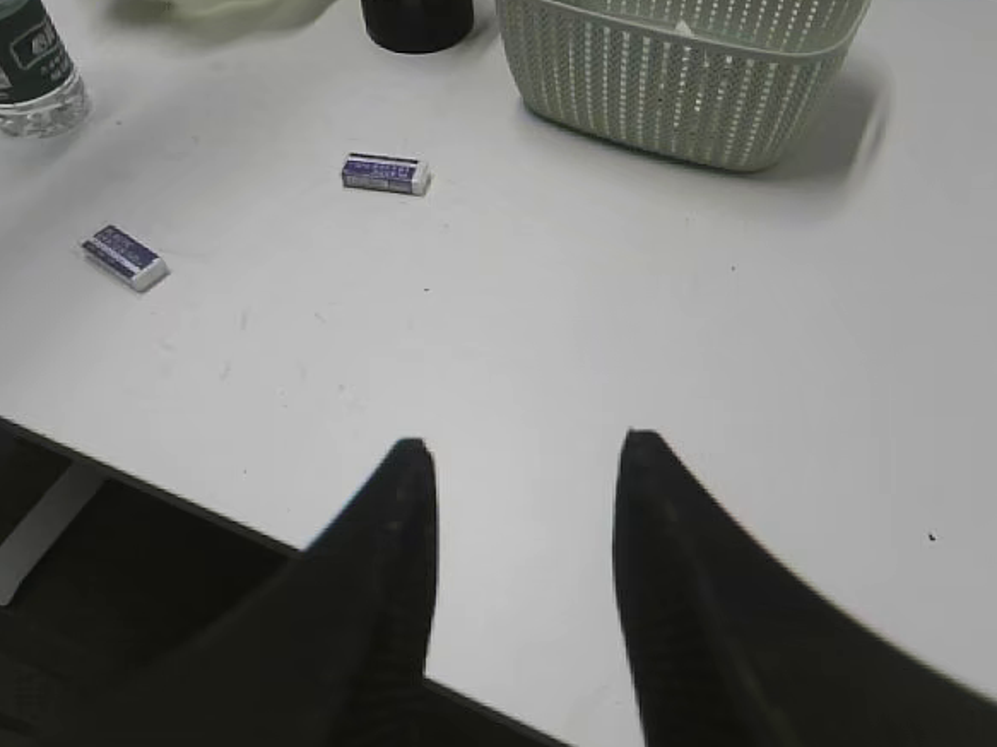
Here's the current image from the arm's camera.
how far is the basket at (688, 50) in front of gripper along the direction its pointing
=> Roughly 34.7 centimetres.
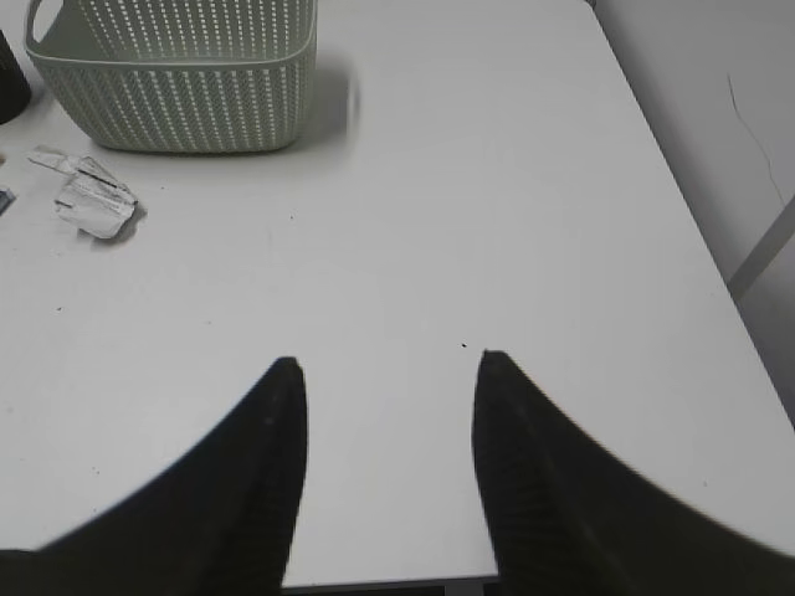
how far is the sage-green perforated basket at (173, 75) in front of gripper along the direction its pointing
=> Roughly 34.5 centimetres.
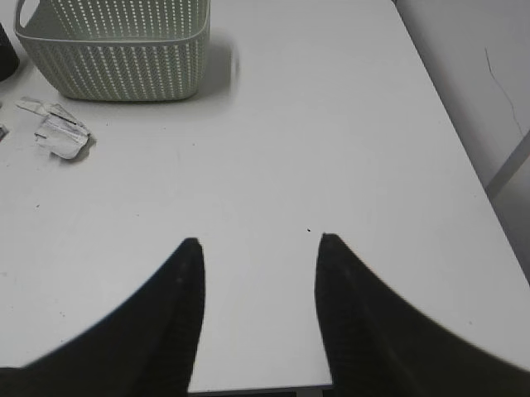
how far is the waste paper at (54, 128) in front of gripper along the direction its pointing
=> Roughly 32.9 centimetres.
